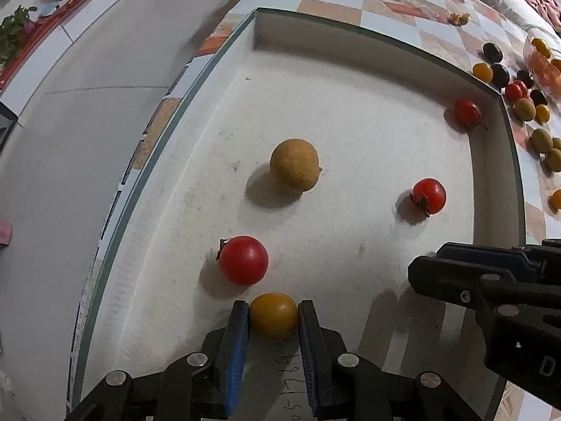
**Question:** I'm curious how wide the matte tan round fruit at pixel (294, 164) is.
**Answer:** 2.5 centimeters

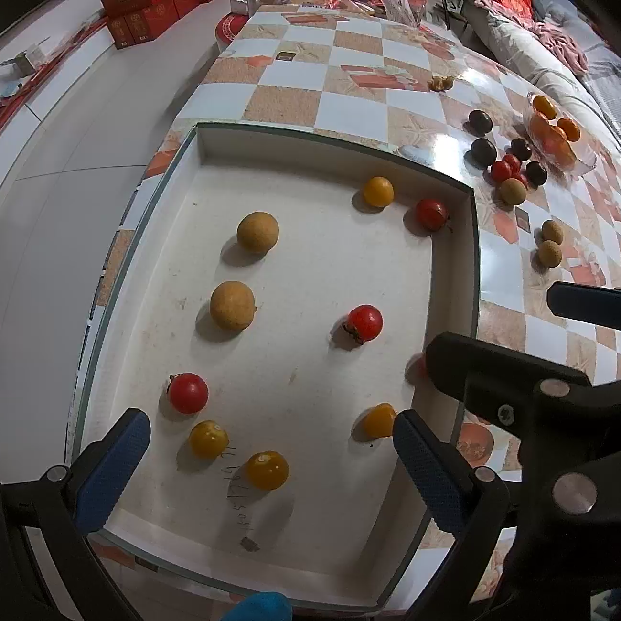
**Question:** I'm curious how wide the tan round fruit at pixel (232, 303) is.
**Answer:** 2.5 centimeters

